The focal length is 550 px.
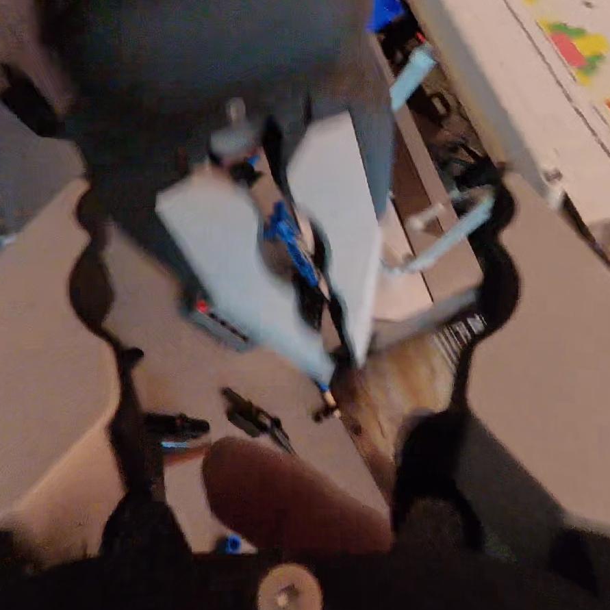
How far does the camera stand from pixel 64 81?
140 mm

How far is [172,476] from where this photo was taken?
271 millimetres

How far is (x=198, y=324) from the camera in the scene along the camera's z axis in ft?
1.047

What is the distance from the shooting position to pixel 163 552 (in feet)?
0.195

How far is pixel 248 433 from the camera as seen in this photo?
0.316 metres

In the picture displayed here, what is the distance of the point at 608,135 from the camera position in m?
0.360

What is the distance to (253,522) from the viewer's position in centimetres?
18.9

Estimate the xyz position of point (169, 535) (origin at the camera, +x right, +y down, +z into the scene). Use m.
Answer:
(-0.014, 0.023, 0.062)

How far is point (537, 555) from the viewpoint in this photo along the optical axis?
0.071 metres

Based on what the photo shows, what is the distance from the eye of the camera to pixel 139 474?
0.266 ft
